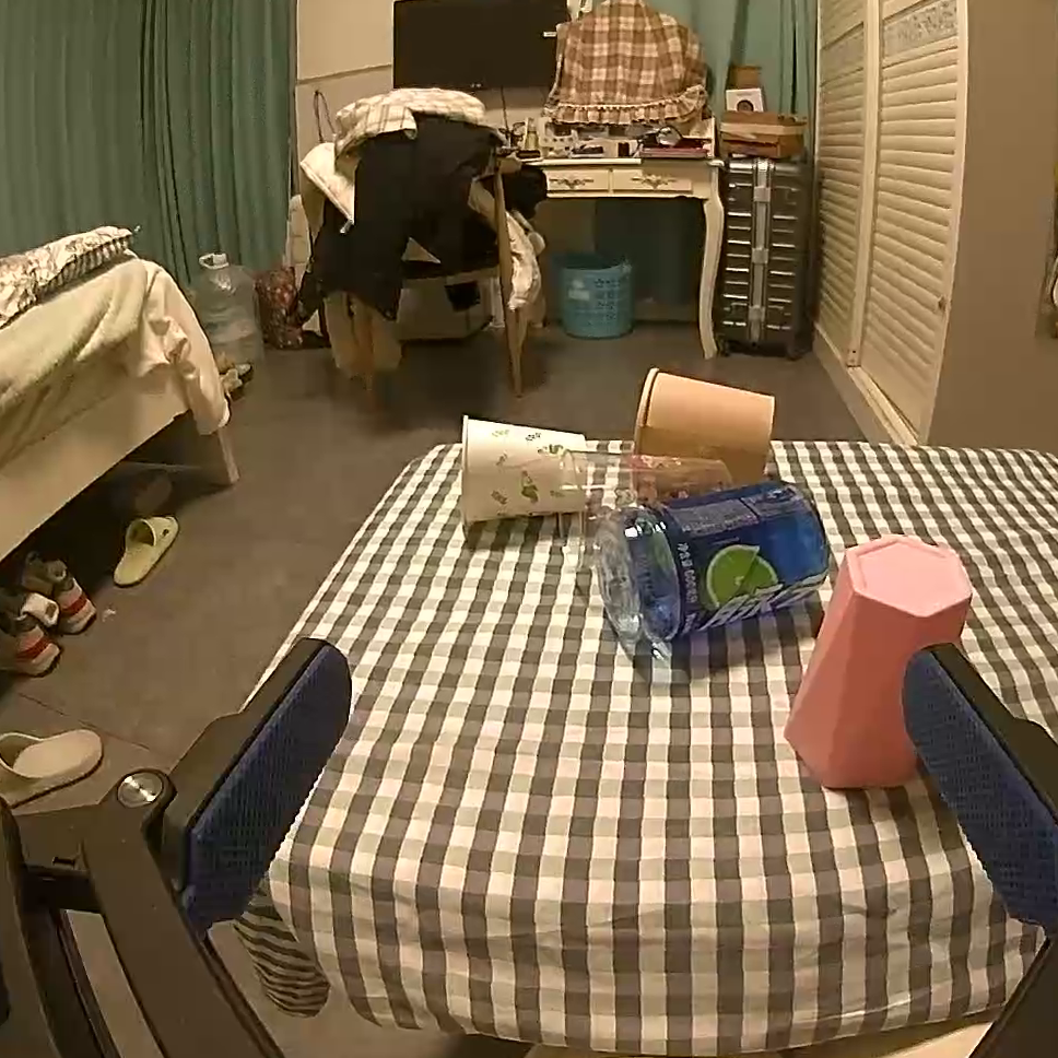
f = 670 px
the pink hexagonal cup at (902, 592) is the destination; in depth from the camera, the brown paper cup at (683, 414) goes closer
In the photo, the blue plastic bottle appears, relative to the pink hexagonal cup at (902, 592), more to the left.
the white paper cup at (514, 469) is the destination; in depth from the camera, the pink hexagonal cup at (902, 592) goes farther
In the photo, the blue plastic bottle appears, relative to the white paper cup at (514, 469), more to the right.
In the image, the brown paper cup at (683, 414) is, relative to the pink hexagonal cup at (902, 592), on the left.
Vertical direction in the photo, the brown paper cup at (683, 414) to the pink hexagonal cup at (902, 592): down.
